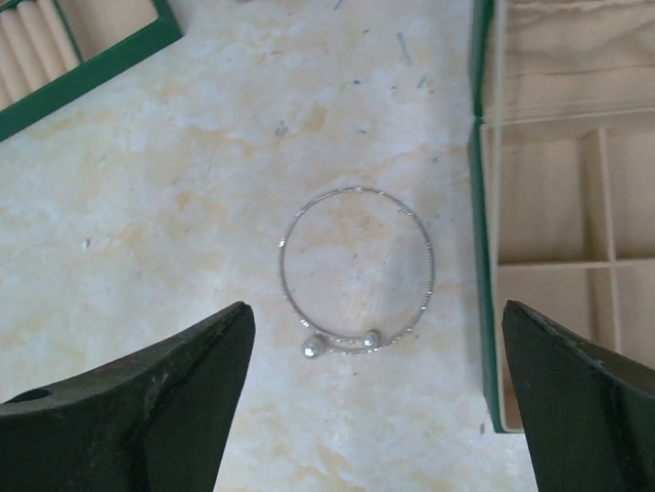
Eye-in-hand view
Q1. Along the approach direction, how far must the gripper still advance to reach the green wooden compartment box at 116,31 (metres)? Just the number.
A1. 0.248

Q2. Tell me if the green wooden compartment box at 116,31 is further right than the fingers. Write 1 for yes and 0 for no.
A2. 0

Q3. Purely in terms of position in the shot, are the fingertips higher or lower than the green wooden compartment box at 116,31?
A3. lower

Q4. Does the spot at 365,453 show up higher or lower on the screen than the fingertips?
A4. lower

